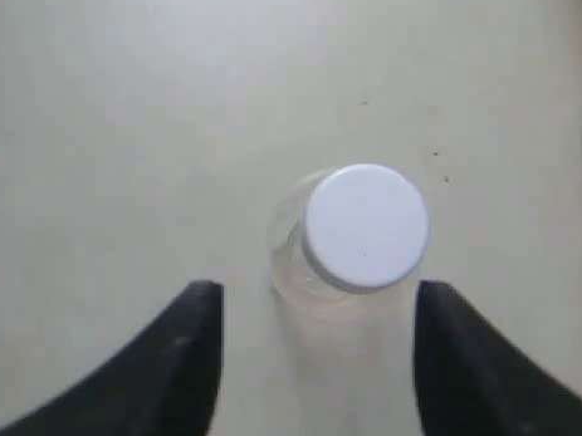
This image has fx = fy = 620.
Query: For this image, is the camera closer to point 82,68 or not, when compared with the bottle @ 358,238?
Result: nope
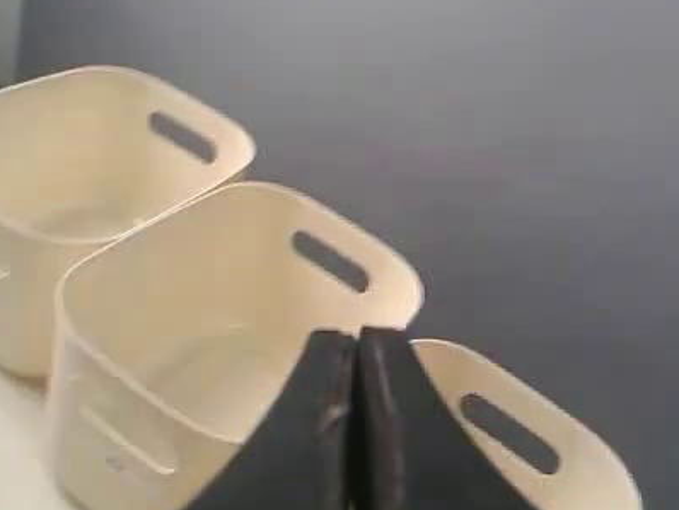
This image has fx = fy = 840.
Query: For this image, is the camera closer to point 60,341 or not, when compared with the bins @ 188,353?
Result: yep
